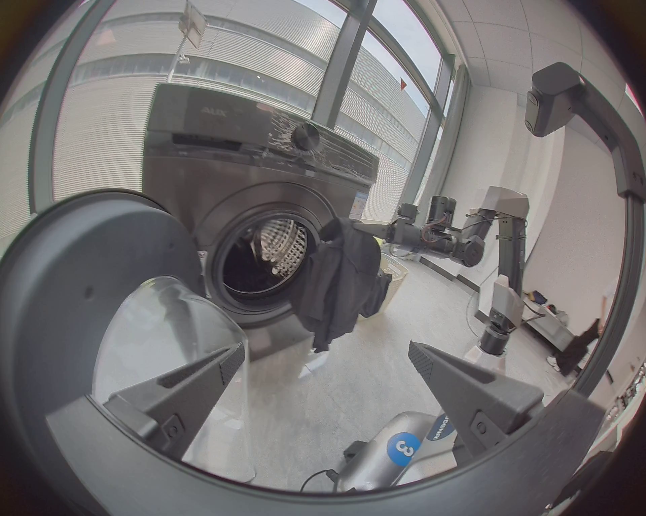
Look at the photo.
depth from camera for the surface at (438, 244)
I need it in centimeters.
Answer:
approx. 30.7 centimeters
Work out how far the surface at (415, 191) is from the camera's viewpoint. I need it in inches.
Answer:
approx. 74.3 inches
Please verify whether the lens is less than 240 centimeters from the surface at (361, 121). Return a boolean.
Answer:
true
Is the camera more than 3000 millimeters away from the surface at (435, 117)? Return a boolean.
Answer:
false
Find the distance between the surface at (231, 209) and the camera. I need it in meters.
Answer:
approx. 0.316 meters
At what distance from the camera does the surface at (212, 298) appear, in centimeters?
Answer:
approx. 38.1 centimeters
